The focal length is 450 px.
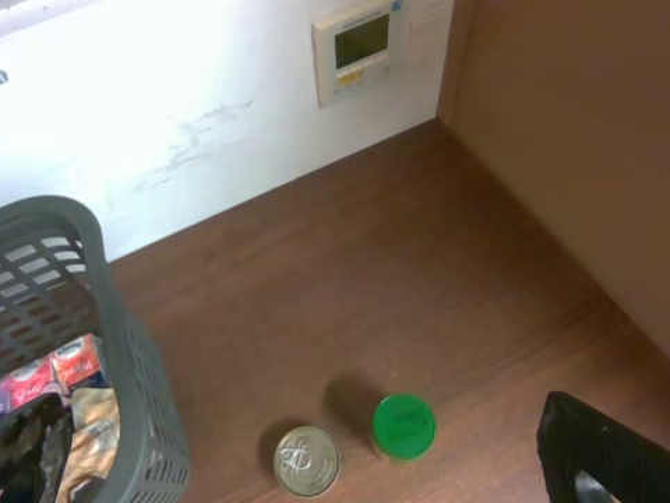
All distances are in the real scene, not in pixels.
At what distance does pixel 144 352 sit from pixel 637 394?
587 mm

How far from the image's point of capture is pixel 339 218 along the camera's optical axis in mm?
722

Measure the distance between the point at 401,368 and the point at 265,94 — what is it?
40.4 cm

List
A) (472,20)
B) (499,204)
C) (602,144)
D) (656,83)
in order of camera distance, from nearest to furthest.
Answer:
(656,83) → (602,144) → (472,20) → (499,204)

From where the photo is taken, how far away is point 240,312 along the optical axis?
2.111 feet

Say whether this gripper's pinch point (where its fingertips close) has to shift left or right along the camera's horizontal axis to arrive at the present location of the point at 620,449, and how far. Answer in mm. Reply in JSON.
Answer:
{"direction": "right", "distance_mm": 50}

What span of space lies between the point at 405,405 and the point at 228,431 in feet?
0.750

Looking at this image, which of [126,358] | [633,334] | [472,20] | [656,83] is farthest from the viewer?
[472,20]

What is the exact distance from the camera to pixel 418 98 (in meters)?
0.767

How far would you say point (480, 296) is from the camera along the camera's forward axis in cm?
64.6

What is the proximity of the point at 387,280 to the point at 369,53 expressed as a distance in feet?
1.054

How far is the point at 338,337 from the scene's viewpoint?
2.039ft

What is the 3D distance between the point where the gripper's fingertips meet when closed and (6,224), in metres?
0.430

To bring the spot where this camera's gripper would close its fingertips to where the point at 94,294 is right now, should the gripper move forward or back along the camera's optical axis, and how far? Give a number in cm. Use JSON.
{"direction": "forward", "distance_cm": 26.5}

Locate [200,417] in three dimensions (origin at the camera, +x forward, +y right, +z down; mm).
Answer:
(571, -173, 212)

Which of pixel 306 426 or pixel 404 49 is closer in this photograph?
pixel 306 426

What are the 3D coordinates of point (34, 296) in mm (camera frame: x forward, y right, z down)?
(477, -332, 50)

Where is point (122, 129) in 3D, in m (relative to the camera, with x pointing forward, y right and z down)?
(0.529, -0.257, -0.147)

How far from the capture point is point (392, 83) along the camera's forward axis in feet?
2.316

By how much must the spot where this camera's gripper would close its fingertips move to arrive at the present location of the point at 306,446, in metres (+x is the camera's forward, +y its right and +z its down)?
(0.427, -0.027, 0.190)

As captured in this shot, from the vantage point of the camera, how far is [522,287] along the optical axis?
2.137 feet

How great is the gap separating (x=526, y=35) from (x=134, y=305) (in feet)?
2.133

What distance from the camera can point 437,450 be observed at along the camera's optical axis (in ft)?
1.791

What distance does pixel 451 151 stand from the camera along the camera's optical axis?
78.6 cm

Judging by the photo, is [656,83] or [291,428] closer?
[656,83]

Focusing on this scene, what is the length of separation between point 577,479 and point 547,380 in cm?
56.2

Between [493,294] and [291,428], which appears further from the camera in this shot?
[493,294]
